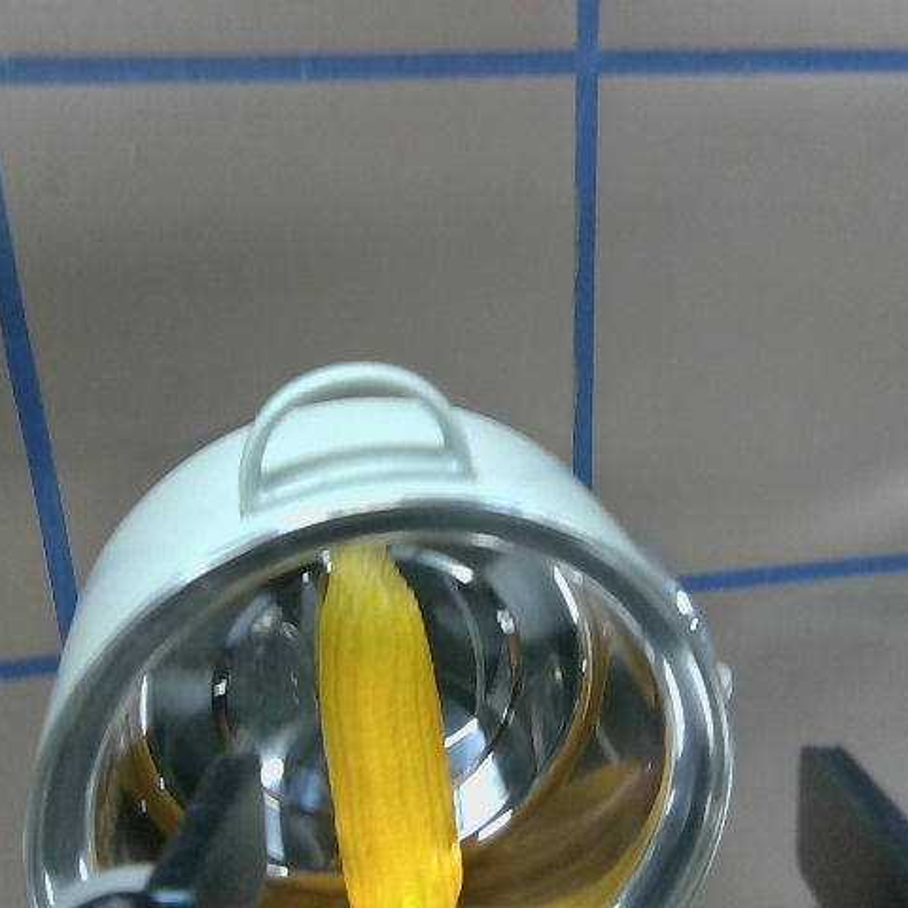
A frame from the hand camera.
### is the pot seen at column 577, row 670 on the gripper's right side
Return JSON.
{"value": true}

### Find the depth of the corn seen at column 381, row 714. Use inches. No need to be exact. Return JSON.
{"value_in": 13}

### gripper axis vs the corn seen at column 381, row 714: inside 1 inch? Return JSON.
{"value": false}

